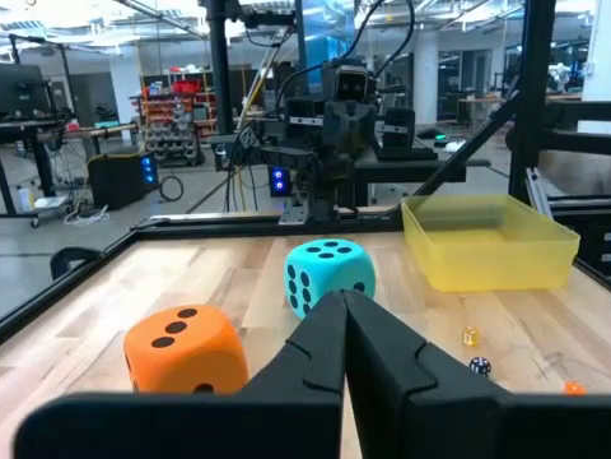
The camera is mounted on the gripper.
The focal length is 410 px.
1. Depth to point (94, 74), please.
4.89 m
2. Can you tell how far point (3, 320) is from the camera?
0.49 m
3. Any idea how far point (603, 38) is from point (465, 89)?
1.27 m
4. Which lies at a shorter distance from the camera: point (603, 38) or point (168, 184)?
Point (603, 38)
